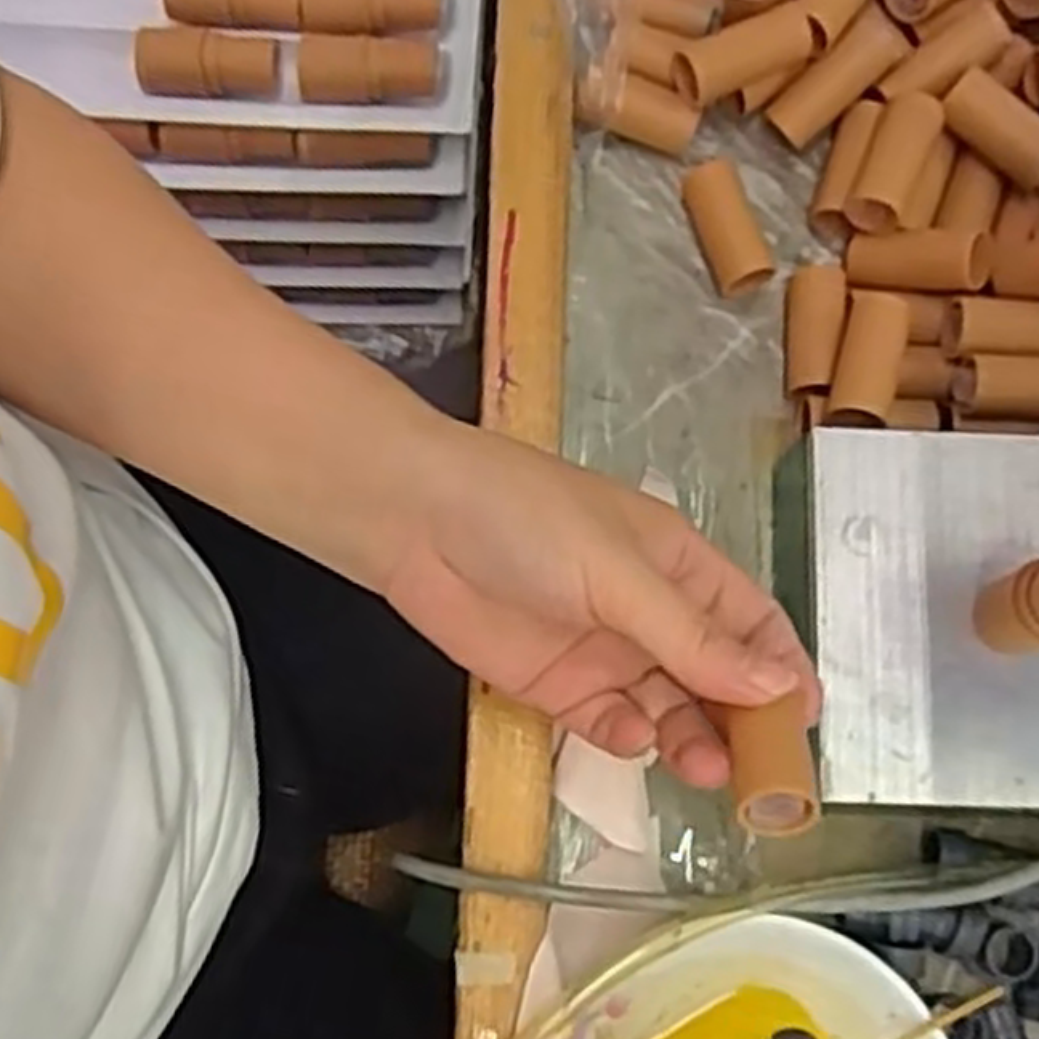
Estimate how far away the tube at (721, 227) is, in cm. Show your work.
Edge pixels: (699, 163), (750, 289)
Physical span ≈ 5.0 cm
Span in the image = √((750 − 699)² + (289 − 163)²) = 136 px
Focal length ≈ 1250 px
Distance from the camera = focal length × physical span / span in the image = 1250 × 5.0 / 136 = 46.0 cm
